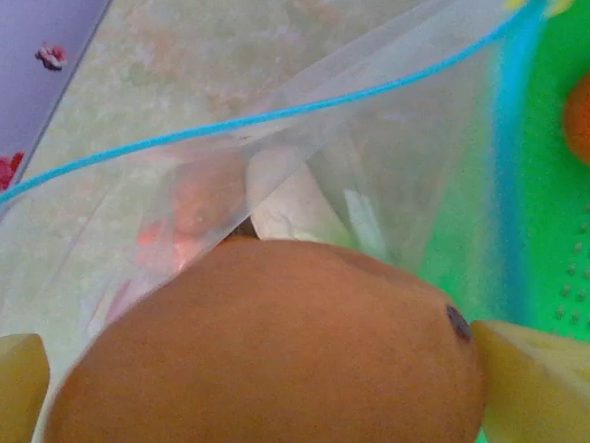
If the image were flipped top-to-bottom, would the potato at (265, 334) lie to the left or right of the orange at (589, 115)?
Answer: Left.
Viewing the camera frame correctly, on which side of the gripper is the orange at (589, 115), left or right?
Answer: Right.
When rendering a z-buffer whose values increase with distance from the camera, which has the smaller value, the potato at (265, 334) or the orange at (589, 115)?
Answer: The potato.
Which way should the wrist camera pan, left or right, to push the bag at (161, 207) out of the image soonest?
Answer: Right.
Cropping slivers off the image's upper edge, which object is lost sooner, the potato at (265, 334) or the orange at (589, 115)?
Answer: The orange.
